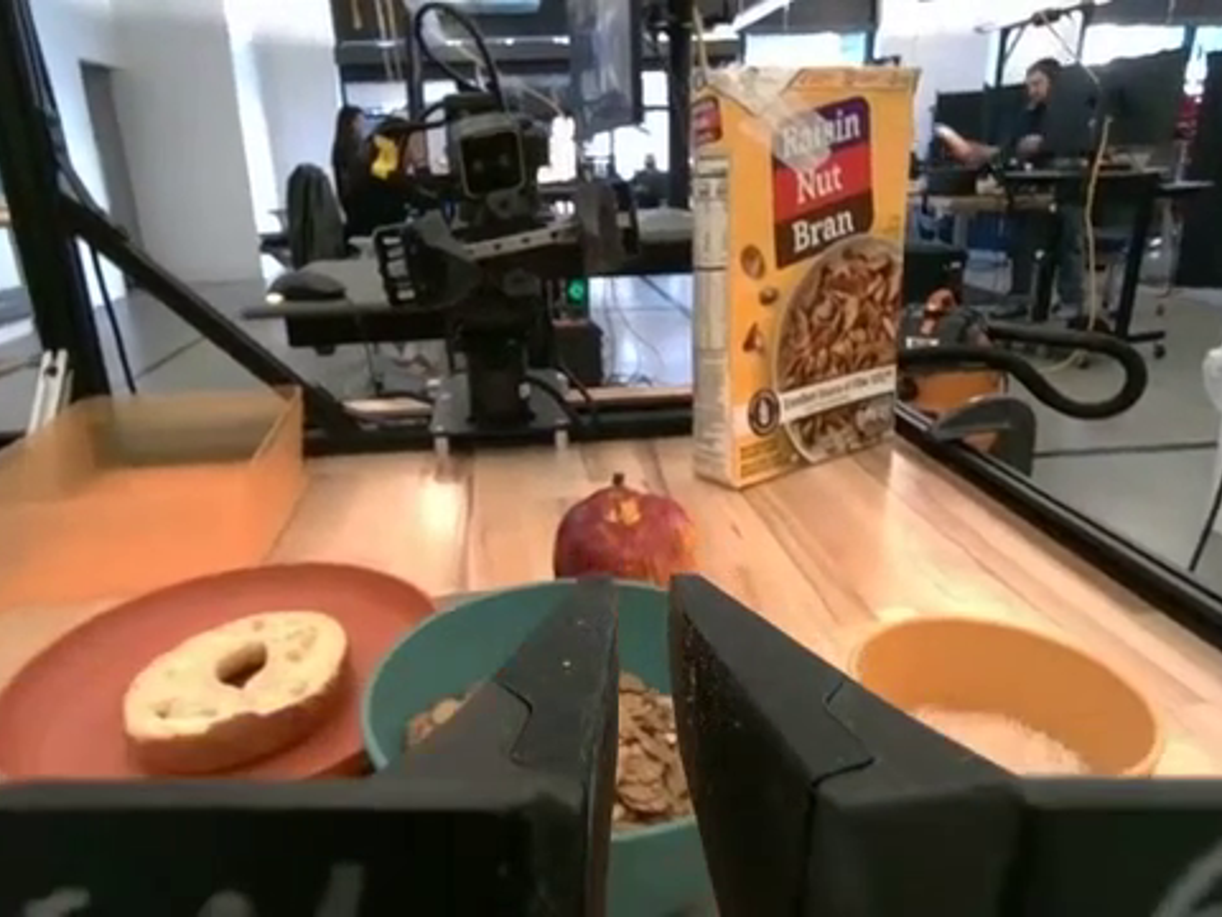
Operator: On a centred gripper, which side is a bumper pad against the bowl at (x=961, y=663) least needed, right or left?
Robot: left
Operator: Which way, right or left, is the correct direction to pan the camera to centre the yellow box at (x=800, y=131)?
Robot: right
